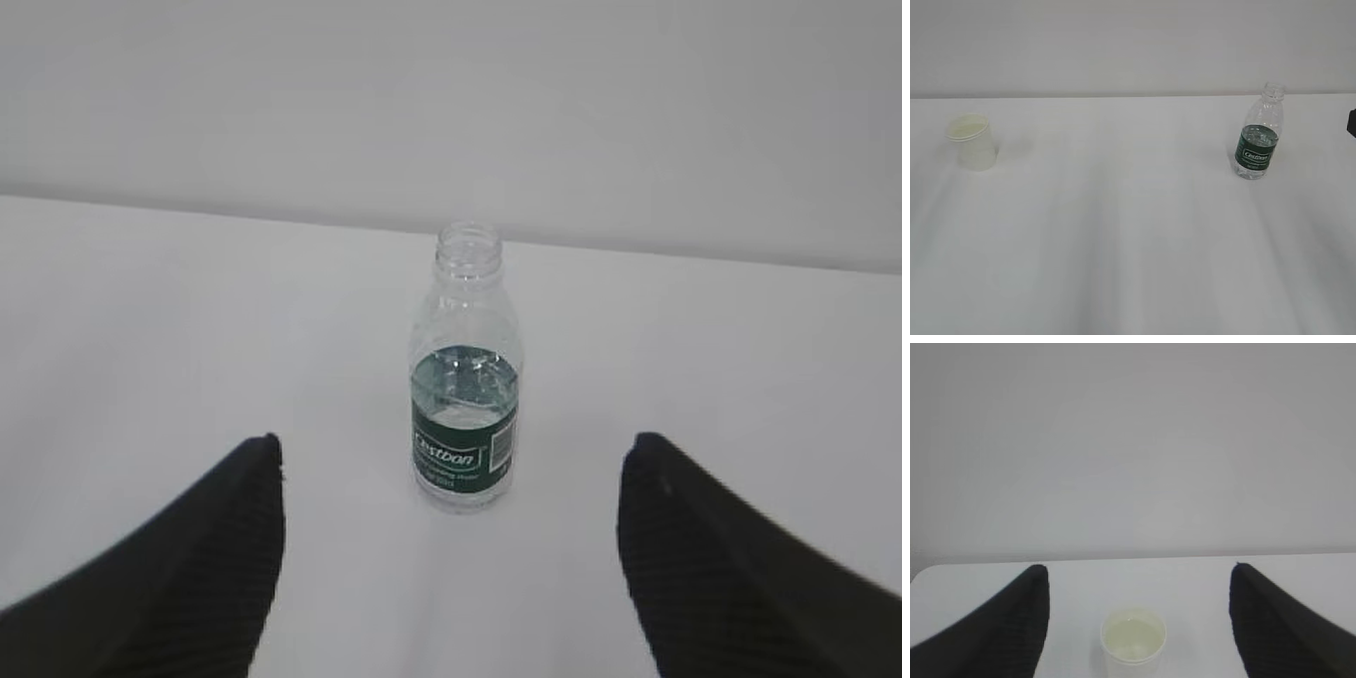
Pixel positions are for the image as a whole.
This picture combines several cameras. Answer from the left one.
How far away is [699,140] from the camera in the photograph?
1.788 ft

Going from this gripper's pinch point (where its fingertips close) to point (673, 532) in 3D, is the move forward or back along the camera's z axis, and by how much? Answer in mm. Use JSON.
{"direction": "back", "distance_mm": 25}

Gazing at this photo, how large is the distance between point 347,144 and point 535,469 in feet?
1.07

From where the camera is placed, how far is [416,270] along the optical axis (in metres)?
0.57

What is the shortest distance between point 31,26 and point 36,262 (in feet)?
0.62

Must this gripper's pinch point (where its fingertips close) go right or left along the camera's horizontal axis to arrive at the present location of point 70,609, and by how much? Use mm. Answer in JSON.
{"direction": "left", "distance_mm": 38}

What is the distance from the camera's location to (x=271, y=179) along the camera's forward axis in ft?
2.06

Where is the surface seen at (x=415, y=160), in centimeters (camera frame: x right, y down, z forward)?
(-3.4, -13.1, 59.3)

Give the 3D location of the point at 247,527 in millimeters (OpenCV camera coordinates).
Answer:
(-30, 31, 99)

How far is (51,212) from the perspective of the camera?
2.097 feet

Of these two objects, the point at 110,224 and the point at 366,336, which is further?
the point at 110,224

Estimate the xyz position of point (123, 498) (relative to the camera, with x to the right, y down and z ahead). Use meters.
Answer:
(-0.190, 0.107, 0.401)

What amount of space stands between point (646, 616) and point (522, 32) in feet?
1.55

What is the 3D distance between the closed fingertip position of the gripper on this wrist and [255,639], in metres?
0.04

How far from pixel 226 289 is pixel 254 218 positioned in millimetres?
132

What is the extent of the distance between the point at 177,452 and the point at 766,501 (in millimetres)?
350

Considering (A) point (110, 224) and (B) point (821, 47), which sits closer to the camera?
(B) point (821, 47)

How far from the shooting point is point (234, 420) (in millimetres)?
447

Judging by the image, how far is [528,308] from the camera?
1.765ft

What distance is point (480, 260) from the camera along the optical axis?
301 mm

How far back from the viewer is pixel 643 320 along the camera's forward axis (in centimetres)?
52.7

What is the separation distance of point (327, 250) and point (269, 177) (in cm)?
9.6

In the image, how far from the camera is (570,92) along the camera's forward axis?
1.750ft

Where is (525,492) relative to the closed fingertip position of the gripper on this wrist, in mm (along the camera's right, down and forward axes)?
(43, 80, 286)
